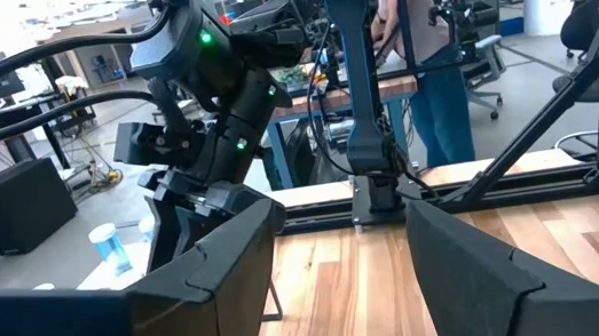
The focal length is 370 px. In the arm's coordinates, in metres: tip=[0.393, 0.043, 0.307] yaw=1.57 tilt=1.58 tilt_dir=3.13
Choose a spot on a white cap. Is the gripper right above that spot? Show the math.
White cap: pixel (101, 234)
Spot straight below the gripper: below the image
Error right in the image: about -0.276 m
Error up in the image: about 0.257 m
Image right, in the arm's axes = (cos(yaw), sin(yaw)) = (cos(1.57), sin(1.57)) = (0.001, 1.000)
Image up, in the arm's axes = (-sin(yaw), cos(yaw)) = (-1.000, 0.001)
Move = error right * image right + error up * image up = -0.276 * (0.001, 1.000) + 0.257 * (-1.000, 0.001) = (-0.257, -0.276) m
Goal = tip + move = (0.393, 0.043) + (-0.257, -0.276) = (0.136, -0.233) m
Length of the move = sqrt((-0.257)^2 + (-0.276)^2) = 0.377 m
Lined up (within 0.02 m)? 0.377 >= 0.02, so no
